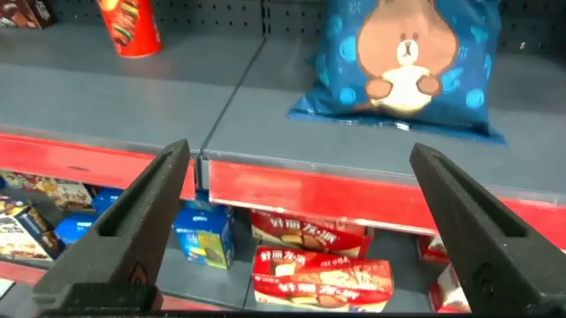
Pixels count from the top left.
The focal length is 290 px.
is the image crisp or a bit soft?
a bit soft and blurry
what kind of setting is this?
store-style shelving with packaged goods
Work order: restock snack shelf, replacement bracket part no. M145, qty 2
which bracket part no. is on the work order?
M145
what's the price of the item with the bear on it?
can't tell from the photo
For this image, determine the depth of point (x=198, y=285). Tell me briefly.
It's 57.8 centimeters away.
